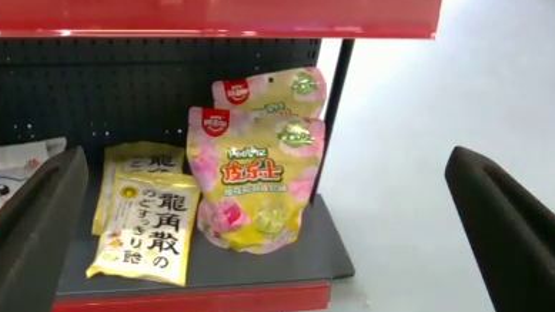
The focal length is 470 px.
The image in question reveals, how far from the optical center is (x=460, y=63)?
2331 millimetres

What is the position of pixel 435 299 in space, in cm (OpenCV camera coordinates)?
(41.9, 38.7, 128.9)

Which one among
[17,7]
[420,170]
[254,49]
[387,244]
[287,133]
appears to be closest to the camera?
[17,7]

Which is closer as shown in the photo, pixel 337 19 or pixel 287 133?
pixel 337 19

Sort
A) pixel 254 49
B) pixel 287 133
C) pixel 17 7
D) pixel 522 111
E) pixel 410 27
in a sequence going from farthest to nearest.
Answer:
pixel 522 111
pixel 254 49
pixel 287 133
pixel 410 27
pixel 17 7

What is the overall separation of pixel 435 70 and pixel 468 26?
0.556 meters

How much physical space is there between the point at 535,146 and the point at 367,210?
0.865 metres

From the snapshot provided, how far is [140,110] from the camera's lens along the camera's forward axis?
77.1 cm

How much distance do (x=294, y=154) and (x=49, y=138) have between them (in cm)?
42.7

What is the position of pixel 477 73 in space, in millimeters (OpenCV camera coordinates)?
(909, -376, 2291)

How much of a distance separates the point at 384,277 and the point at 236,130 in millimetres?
878

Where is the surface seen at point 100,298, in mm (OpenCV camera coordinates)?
(-232, 188, 591)

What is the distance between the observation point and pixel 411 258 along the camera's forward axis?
1.389 metres

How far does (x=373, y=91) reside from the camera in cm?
204.6

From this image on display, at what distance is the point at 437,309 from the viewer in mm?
1265

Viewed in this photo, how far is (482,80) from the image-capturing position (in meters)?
2.247

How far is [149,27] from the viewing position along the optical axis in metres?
0.328

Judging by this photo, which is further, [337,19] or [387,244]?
[387,244]

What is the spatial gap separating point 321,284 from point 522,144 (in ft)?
5.143

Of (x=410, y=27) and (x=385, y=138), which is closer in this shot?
(x=410, y=27)

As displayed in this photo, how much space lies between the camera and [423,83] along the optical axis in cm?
216.3

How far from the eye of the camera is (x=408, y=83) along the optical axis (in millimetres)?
2146

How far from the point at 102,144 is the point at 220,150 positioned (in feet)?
0.982
